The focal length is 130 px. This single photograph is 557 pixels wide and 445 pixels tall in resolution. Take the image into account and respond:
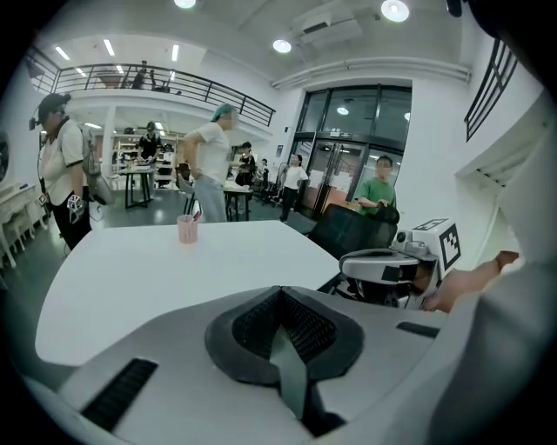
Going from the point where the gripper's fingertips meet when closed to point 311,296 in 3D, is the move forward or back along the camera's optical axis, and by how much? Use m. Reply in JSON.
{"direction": "back", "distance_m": 0.022}

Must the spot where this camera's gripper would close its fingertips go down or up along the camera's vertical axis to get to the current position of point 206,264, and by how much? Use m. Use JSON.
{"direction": "down", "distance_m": 0.104}

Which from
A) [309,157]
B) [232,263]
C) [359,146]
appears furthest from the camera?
[309,157]

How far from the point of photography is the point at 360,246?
992 mm

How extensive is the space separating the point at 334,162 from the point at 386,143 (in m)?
1.479

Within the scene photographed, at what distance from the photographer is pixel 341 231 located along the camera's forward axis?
1098mm

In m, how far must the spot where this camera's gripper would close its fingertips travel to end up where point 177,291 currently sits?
0.382

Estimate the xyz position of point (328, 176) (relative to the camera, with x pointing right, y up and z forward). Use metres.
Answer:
(1.423, 1.331, 3.600)

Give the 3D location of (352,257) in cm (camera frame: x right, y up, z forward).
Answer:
(10.0, -4.9, 16.3)

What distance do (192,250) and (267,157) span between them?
504.7 cm

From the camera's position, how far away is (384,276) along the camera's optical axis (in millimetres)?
133

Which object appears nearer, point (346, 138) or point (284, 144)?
point (346, 138)

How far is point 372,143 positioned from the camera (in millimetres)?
2629

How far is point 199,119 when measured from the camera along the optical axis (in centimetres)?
314.8

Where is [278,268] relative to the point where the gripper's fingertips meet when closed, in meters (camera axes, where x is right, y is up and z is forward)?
(-0.014, -0.140, 0.417)

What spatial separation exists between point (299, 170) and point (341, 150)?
1588mm

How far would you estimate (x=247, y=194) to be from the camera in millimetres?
2068

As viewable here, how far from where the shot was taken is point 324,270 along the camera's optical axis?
0.587m

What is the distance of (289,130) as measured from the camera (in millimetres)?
4059

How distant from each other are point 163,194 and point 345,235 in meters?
4.419

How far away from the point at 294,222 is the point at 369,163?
2499mm

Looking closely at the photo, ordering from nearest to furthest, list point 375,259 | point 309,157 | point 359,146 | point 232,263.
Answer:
point 375,259 < point 232,263 < point 359,146 < point 309,157

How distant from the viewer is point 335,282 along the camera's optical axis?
0.737 metres

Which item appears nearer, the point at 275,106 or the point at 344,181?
the point at 344,181

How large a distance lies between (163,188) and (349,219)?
5187 millimetres

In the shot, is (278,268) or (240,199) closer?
(278,268)

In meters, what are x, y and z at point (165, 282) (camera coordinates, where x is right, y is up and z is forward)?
(-0.344, -0.183, 0.304)
